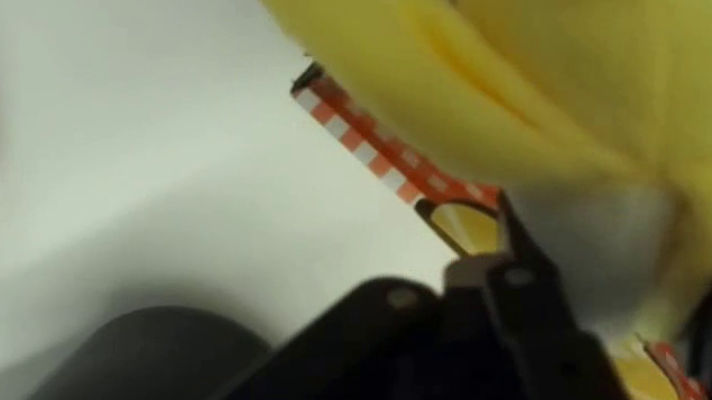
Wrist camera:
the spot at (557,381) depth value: 9.5 centimeters.
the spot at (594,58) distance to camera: 12.0 centimeters.
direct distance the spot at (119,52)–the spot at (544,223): 23.8 centimeters.
